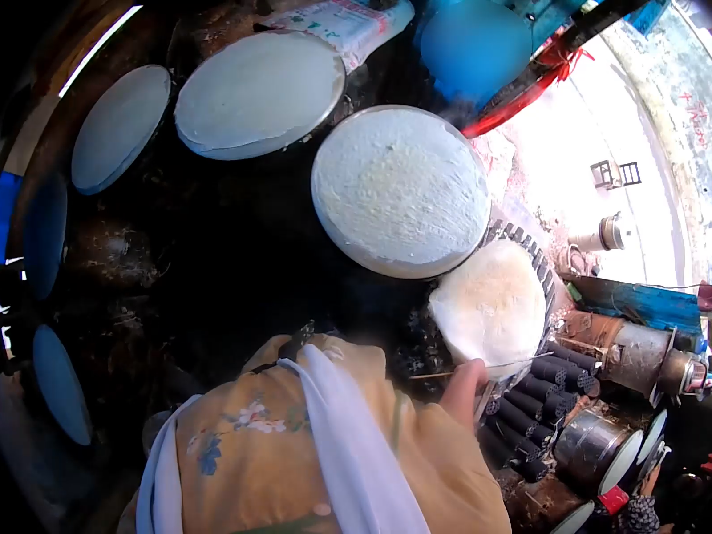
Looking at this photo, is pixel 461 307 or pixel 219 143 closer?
pixel 219 143

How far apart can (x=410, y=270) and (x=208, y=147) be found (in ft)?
1.53

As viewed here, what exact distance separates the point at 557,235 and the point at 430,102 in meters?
1.56

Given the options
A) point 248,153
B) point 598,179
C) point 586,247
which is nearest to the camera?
point 248,153

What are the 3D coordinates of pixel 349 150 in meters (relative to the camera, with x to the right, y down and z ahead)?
(-0.017, -0.225, 0.496)

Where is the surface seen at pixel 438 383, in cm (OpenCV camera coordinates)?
(21.7, 31.1, 66.0)

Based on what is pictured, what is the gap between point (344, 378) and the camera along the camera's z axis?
0.29 meters

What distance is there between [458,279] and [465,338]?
0.512ft

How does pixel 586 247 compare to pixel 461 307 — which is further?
pixel 586 247

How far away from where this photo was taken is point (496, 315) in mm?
640

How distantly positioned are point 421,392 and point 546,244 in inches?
62.05

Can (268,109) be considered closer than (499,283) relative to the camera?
Yes

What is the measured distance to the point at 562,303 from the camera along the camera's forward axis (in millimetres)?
1400

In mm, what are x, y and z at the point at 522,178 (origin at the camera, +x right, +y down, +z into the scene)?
(1229, -690, 1706)

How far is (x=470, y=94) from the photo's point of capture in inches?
35.71

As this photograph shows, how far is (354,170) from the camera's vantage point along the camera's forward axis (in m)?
0.49

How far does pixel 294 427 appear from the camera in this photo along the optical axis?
216 mm

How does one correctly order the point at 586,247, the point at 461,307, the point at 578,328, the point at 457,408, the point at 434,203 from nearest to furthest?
1. the point at 457,408
2. the point at 434,203
3. the point at 461,307
4. the point at 578,328
5. the point at 586,247

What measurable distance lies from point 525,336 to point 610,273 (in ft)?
6.74

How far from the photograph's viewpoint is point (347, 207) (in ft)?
1.62

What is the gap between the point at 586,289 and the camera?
1285 mm

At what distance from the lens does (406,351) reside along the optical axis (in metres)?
0.68

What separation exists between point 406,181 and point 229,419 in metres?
0.47
